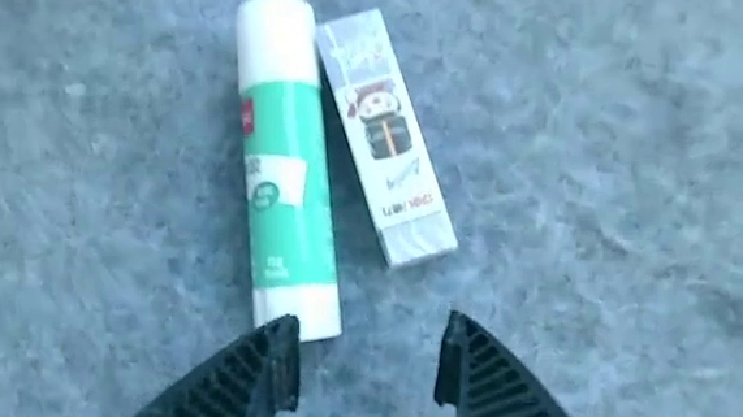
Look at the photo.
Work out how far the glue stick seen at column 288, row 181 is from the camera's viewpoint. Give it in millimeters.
134 mm.
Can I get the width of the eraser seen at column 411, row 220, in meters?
0.017 m.
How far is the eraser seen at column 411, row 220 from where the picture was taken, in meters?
0.131 m.
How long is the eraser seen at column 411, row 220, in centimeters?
6.1 cm.
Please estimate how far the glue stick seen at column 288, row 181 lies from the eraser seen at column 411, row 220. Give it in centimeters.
3.0 cm.
